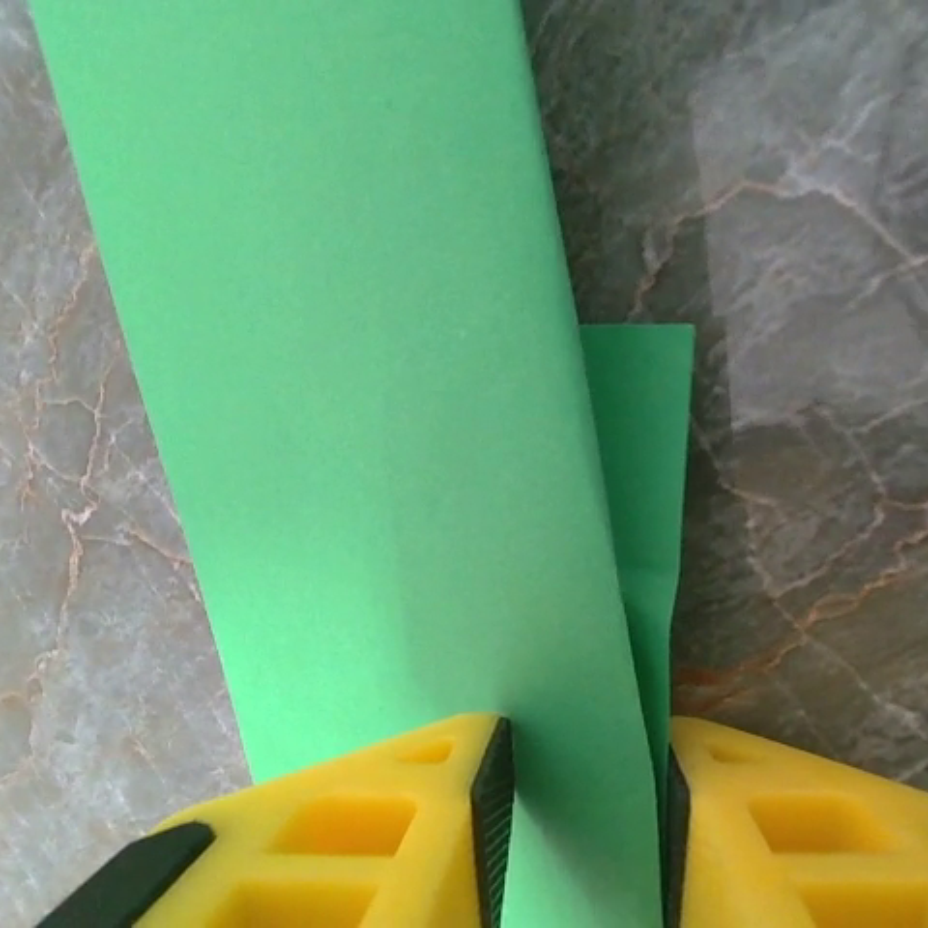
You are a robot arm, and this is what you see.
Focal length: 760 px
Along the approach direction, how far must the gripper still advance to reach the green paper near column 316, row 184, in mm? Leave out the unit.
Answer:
23
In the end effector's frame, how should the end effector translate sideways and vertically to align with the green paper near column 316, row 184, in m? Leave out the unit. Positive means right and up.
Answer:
(-0.031, 0.063)
